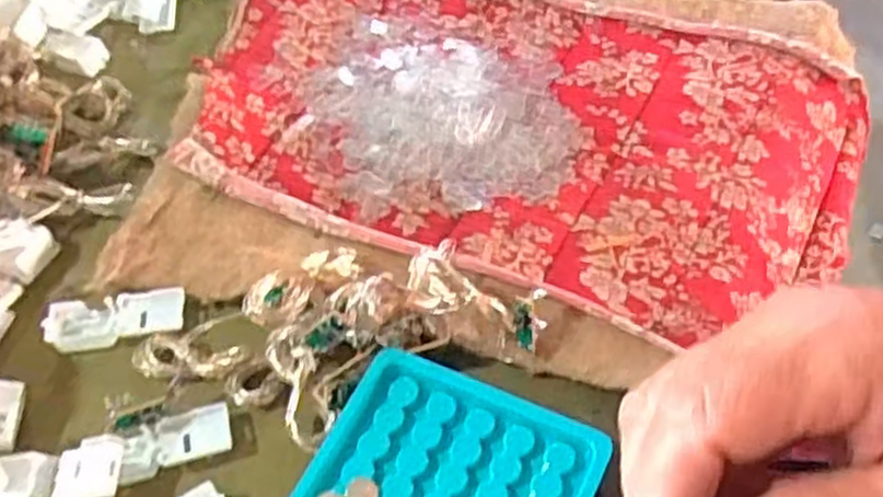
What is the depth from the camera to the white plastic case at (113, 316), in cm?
34.9
